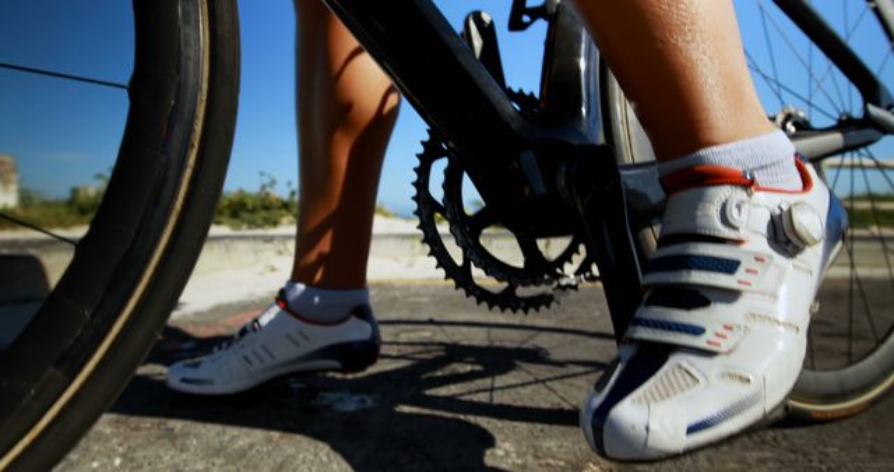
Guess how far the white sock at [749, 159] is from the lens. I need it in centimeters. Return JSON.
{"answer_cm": 48.4}
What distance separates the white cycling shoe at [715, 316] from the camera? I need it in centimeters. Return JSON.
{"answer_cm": 46.6}
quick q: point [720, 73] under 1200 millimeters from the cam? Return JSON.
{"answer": true}
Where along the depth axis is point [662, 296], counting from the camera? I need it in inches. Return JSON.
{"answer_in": 19.0}
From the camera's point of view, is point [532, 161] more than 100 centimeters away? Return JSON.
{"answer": false}
